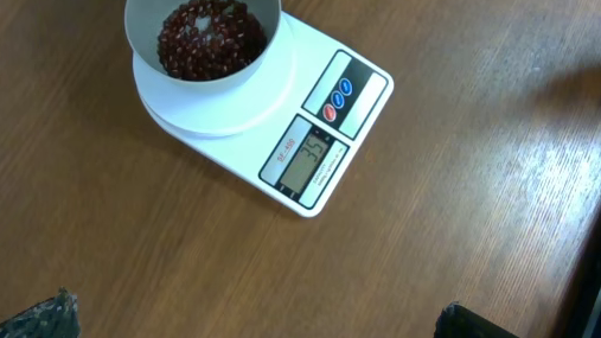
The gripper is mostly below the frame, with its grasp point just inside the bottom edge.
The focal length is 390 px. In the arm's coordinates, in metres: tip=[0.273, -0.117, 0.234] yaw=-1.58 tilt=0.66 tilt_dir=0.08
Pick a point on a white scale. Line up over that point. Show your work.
White scale: at (281, 127)
Where the gripper would land: (279, 283)
Offset right in the picture ≈ 0.003 m
Offset up in the picture ≈ 0.134 m
Picture right, in the arm's axes = (cos(yaw), sin(yaw)) = (cos(-1.58), sin(-1.58)) = (-0.009, -1.000)
Picture up, in the arm's axes = (-sin(yaw), cos(yaw)) = (1.000, -0.009)
Move = offset right × picture right + offset up × picture up = 0.003 × (-0.009, -1.000) + 0.134 × (1.000, -0.009) = (0.134, -0.004) m
Target = tip + move = (0.273, -0.117) + (0.134, -0.004) = (0.407, -0.121) m
Length of the move = √(0.134² + (-0.004)²) = 0.134 m
Lined up before moving (within 0.02 m)? 0.134 ≥ 0.02, so no
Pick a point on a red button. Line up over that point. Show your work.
Red button: at (328, 110)
Where the gripper would land: (279, 283)
Offset right in the picture ≈ 0.045 m
Offset up in the picture ≈ 0.150 m
Picture right, in the arm's axes = (cos(yaw), sin(yaw)) = (cos(-1.58), sin(-1.58)) = (-0.009, -1.000)
Picture up, in the arm's axes = (-sin(yaw), cos(yaw)) = (1.000, -0.009)
Move = offset right × picture right + offset up × picture up = 0.045 × (-0.009, -1.000) + 0.150 × (1.000, -0.009) = (0.150, -0.046) m
Target = tip + move = (0.273, -0.117) + (0.150, -0.046) = (0.423, -0.163) m
Length of the move = √(0.150² + (-0.046)²) = 0.157 m
Lined up before moving (within 0.02 m)? 0.157 ≥ 0.02, so no
